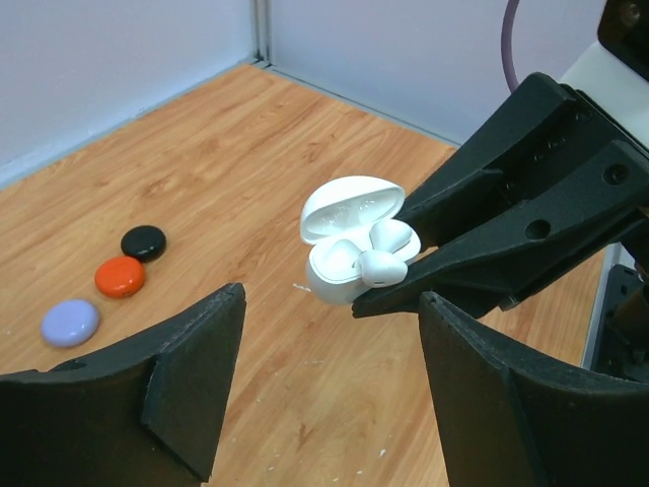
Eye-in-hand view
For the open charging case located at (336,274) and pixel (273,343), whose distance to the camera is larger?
pixel (273,343)
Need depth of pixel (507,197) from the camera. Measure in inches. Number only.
7.6
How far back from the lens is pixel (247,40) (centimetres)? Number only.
81.9
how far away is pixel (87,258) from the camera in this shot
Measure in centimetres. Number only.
45.3
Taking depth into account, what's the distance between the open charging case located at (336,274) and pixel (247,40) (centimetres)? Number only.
82.1
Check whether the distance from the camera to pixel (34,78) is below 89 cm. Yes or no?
yes
